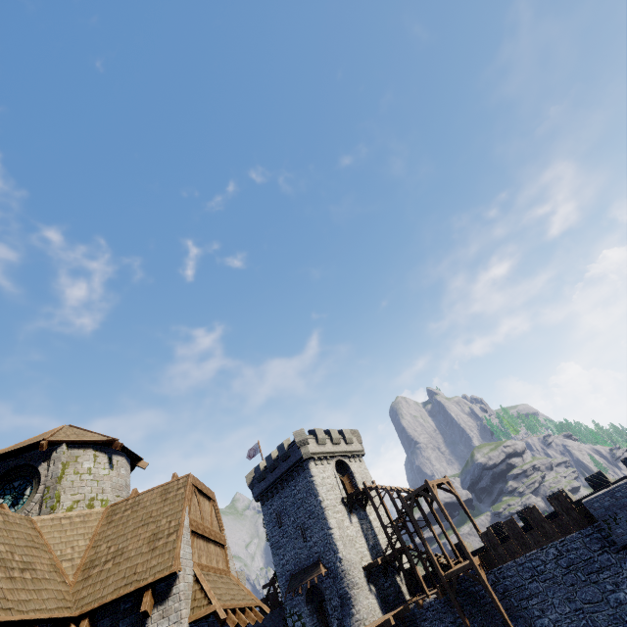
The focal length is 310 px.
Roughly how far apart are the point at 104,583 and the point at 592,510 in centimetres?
2711

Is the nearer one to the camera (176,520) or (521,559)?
(176,520)

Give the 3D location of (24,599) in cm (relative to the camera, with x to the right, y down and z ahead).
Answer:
(-655, 646, 709)

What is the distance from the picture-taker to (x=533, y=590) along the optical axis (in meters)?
21.7

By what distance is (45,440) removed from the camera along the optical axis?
11.8 meters

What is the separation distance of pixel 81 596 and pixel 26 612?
184 cm

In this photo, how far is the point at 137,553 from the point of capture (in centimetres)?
921

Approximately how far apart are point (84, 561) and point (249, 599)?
247 inches

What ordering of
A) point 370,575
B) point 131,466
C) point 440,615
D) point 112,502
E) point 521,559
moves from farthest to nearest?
point 370,575 → point 440,615 → point 521,559 → point 131,466 → point 112,502

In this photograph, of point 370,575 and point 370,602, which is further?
point 370,575

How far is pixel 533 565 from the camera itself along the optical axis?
22.0 meters

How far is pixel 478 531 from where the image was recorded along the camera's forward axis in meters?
27.0

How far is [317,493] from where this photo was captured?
106 feet

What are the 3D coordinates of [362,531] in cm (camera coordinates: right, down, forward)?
(506, 2229, 3206)

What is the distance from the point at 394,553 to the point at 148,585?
28605mm

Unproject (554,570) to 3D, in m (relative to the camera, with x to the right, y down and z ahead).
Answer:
(16.27, 17.39, 21.20)

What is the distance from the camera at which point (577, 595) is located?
2016cm

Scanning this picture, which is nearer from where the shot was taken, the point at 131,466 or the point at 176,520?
the point at 176,520

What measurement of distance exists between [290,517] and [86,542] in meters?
28.5

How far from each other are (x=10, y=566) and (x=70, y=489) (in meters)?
4.22

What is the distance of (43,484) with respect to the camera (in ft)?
37.1

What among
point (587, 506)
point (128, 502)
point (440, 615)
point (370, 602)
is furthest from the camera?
point (370, 602)

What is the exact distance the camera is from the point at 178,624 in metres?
7.92
